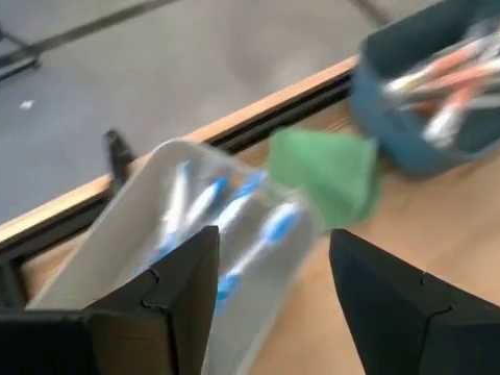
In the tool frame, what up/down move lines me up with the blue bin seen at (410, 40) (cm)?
The up/down offset of the blue bin seen at (410, 40) from the tool axis, in the end effector's frame, is 8.3 centimeters up.
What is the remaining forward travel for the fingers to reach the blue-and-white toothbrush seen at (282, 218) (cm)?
Approx. 11.6 centimeters.
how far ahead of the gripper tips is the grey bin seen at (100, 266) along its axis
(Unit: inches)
The grey bin seen at (100, 266) is 4.4 inches ahead.
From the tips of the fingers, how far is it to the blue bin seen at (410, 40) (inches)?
12.8 inches.
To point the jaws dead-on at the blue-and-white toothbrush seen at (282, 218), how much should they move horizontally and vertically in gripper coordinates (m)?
To center the blue-and-white toothbrush seen at (282, 218) on the tool axis, the gripper moves 0.016 meters right and 0.042 meters down.
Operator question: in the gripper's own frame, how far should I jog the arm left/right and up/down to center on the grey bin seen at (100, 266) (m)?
The alignment correction needed for the grey bin seen at (100, 266) in gripper coordinates is 0.114 meters left and 0.078 meters down.
